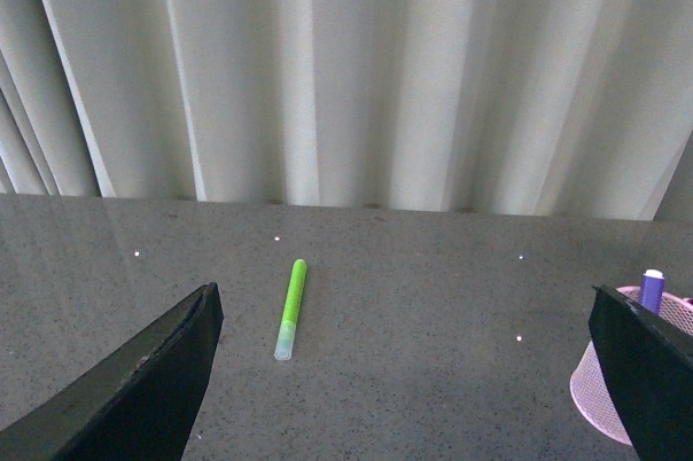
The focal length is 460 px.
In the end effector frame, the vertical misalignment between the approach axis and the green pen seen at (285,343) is 26.1 centimeters down.
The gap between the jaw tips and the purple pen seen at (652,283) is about 35.7 centimeters.
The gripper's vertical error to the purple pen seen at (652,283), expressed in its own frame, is 17.1 centimeters down.
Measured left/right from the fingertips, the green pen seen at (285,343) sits 8.0 centimeters to the left.
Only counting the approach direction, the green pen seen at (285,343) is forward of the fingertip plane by 23.5 centimeters.
